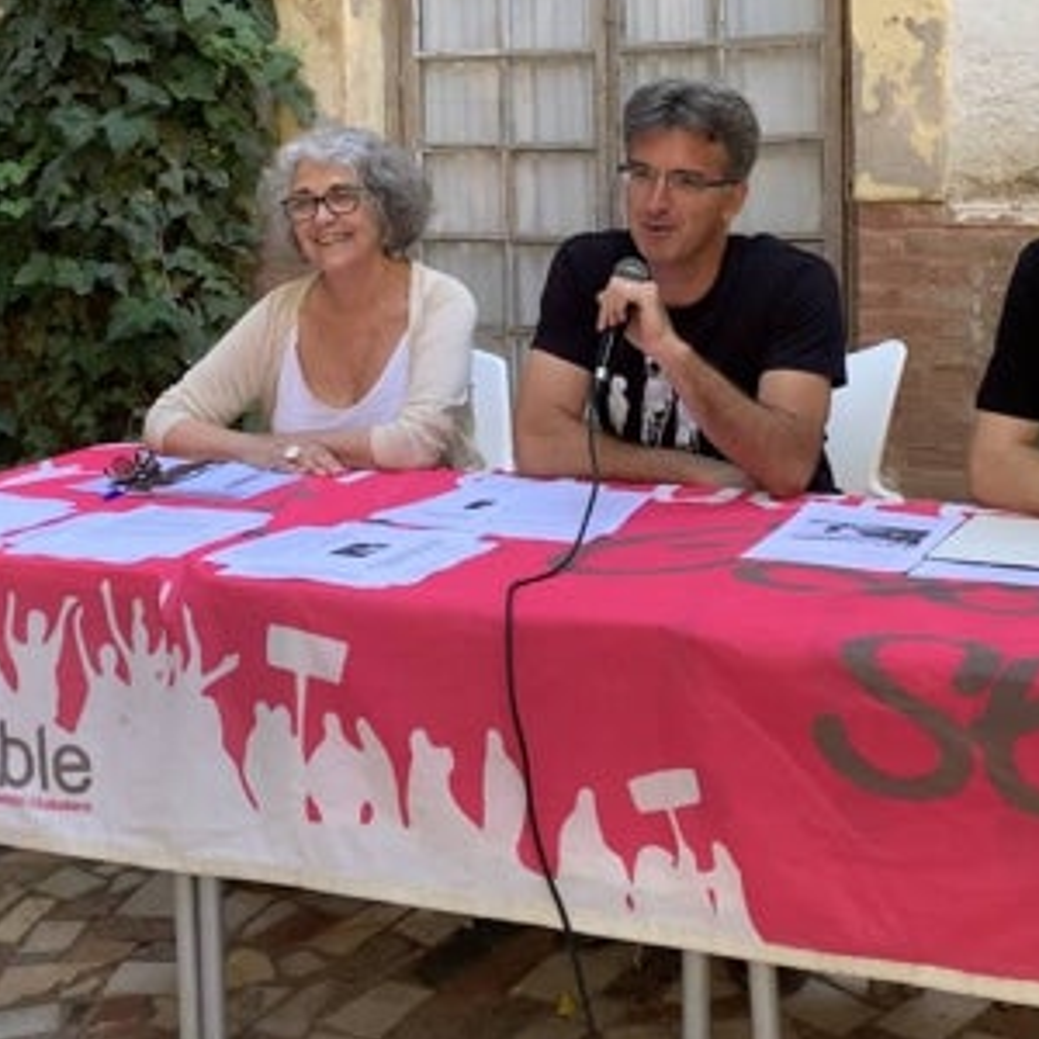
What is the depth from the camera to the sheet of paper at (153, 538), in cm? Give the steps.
Edges: (6, 551), (271, 518)
Physical size across the view ≈ 40.9 cm
Apparent size = √((271 − 6)² + (551 − 518)²) = 267 px
Focal length ≈ 1910 px
Depth = focal length × physical size / apparent size = 1910 × 40.9 / 267 = 292.6 cm
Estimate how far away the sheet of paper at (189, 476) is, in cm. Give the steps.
Edges: (90, 481), (291, 483)
Physical size across the view ≈ 35.3 cm
Apparent size = √((291 − 90)² + (483 − 481)²) = 201 px
Depth = focal length × physical size / apparent size = 1910 × 35.3 / 201 = 335.4 cm
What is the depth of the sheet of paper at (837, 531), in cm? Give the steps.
Edges: (743, 556), (958, 517)
Physical size across the view ≈ 30.9 cm
Apparent size = √((958 − 743)² + (556 − 517)²) = 219 px
Depth = focal length × physical size / apparent size = 1910 × 30.9 / 219 = 269.5 cm
